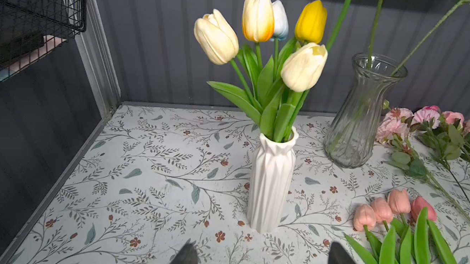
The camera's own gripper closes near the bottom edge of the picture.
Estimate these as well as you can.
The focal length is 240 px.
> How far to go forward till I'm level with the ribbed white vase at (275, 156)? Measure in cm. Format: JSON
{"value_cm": 19.0}
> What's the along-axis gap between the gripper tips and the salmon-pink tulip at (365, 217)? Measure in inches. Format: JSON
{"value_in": 8.9}
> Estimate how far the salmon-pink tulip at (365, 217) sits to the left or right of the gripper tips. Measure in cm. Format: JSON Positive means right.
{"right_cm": 17.8}
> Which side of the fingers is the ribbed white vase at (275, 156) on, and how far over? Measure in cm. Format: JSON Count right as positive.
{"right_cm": 2.0}
